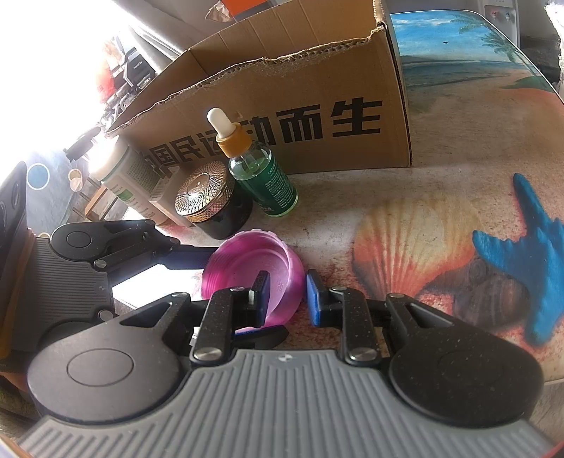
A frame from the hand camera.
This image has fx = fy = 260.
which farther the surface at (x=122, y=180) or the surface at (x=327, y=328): surface at (x=122, y=180)
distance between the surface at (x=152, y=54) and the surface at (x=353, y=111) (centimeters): 152.2
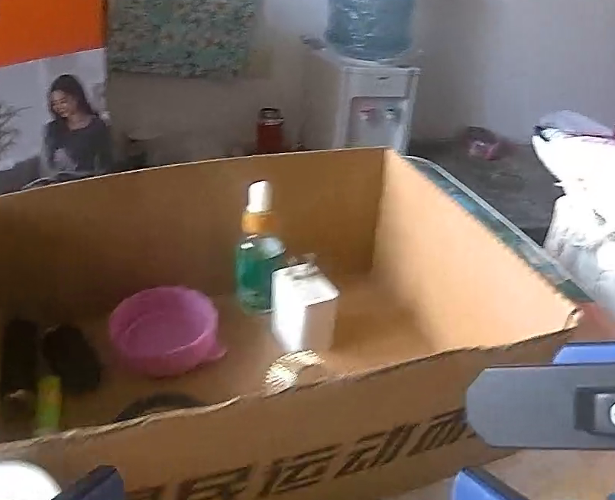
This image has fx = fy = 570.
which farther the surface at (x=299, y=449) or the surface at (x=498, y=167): surface at (x=498, y=167)
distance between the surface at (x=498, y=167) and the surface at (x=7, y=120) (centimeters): 167.8
